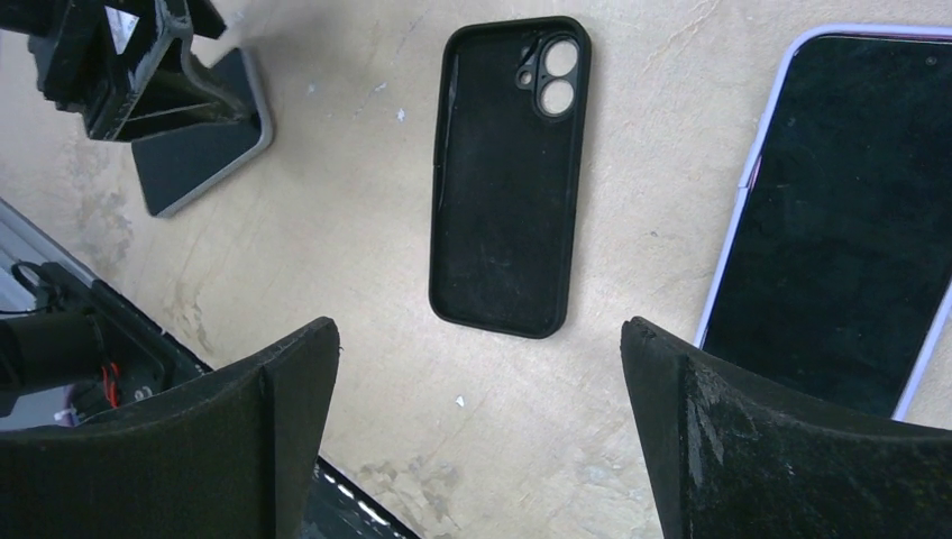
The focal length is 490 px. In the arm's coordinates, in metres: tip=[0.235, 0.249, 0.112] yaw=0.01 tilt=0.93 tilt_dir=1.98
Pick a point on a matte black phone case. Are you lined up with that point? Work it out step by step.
Matte black phone case: pixel (506, 160)
Spot straight below the gripper: (578, 296)
Error right in the picture: about -0.035 m
Error up in the picture: about 0.067 m
Picture right, in the arm's axes = (cos(yaw), sin(yaw)) = (cos(0.01), sin(0.01)) = (1.000, 0.010)
Picture up, in the arm's axes = (-sin(yaw), cos(yaw)) = (-0.010, 1.000)
Move = error right * picture right + error up * picture up = -0.035 * (1.000, 0.010) + 0.067 * (-0.010, 1.000) = (-0.036, 0.067) m
New position = tip + move = (0.235, 0.249) + (-0.036, 0.067) = (0.199, 0.316) m
Distance to move = sqrt((-0.036)^2 + 0.067^2) = 0.076 m
Lined up (within 0.02 m)? 0.076 >= 0.02, so no
